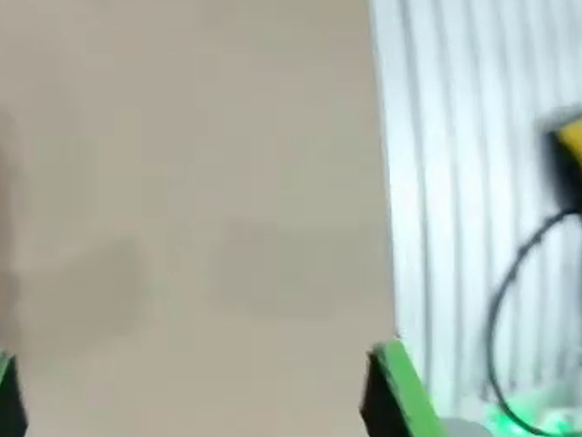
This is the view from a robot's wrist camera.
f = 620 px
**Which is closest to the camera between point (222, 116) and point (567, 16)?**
Point (222, 116)

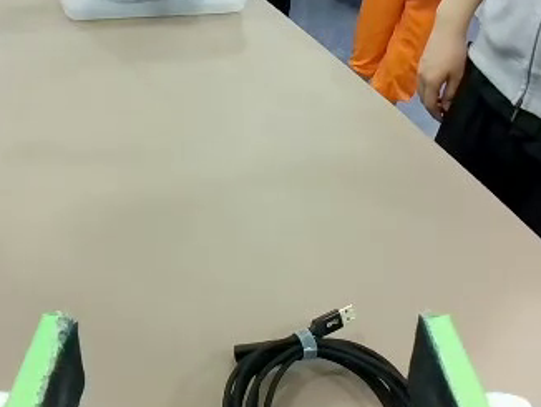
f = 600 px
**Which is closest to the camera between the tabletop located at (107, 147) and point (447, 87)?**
The tabletop located at (107, 147)

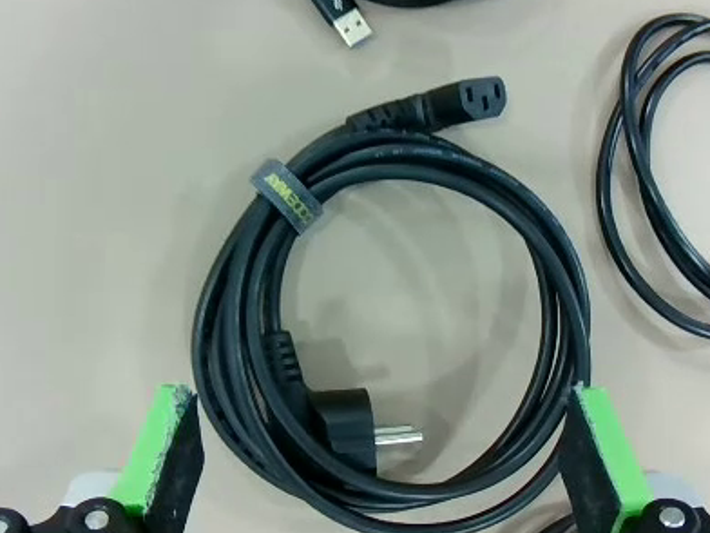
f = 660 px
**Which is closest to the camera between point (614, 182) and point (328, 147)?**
Point (328, 147)

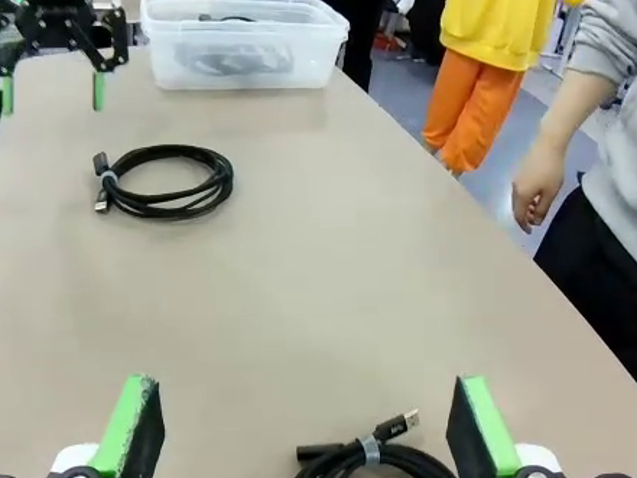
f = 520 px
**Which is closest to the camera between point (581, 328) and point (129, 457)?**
Point (129, 457)

